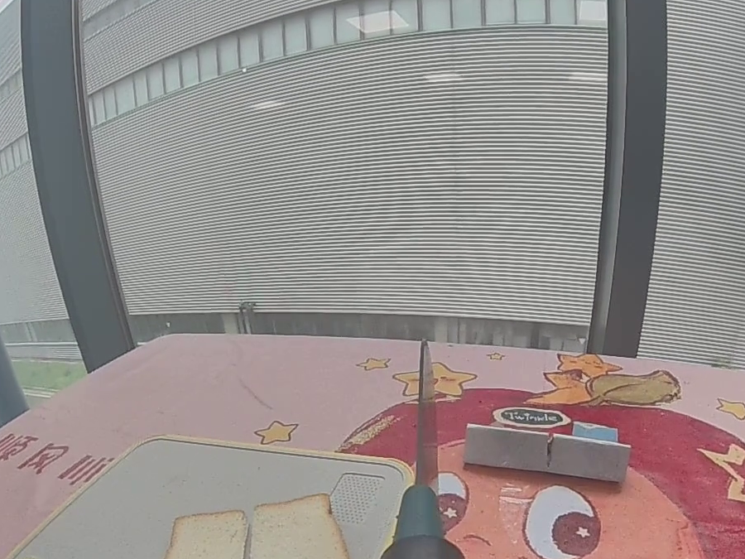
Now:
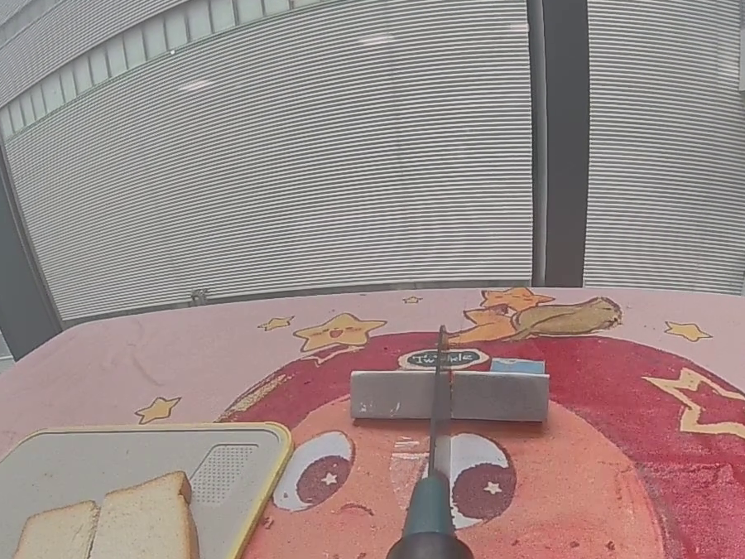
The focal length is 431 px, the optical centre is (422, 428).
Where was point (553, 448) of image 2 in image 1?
[628, 504]
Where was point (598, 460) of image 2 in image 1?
[663, 517]
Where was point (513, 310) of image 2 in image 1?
[587, 377]
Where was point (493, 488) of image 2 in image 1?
[583, 532]
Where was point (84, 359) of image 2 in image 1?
[185, 371]
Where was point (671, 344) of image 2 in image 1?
[722, 420]
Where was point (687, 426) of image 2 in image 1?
[733, 494]
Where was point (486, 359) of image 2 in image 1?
[568, 421]
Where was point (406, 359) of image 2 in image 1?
[500, 413]
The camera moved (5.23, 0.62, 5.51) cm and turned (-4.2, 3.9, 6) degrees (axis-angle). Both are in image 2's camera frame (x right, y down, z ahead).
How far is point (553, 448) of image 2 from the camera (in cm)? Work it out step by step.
Same point in image 1: (628, 504)
Lens distortion: too large to triangulate
Depth by eye ≈ 22.5 cm
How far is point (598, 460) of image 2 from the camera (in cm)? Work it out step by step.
Same point in image 1: (663, 517)
Lens distortion: too large to triangulate
Depth by eye ≈ 21.5 cm
